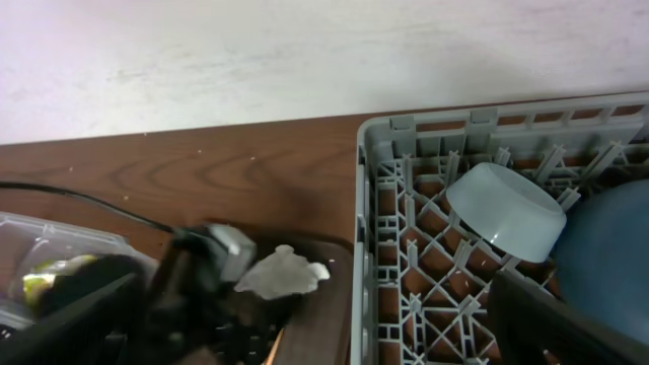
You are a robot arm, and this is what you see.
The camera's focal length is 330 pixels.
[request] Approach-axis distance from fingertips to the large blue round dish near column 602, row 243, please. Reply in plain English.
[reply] 17.6 cm more.
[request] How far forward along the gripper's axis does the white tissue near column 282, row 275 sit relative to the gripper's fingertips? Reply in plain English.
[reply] 26.7 cm in the pointing direction.
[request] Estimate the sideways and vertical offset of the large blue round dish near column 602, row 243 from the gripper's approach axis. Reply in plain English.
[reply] It's 25.4 cm right and 10.4 cm down.
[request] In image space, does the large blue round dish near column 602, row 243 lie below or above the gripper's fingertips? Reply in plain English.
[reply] In the photo, the large blue round dish near column 602, row 243 is above the gripper's fingertips.
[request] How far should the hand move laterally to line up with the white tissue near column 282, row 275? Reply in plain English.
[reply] 5.3 cm left or so.
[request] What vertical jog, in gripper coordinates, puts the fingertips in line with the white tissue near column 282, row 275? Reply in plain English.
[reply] Go 21.9 cm down.
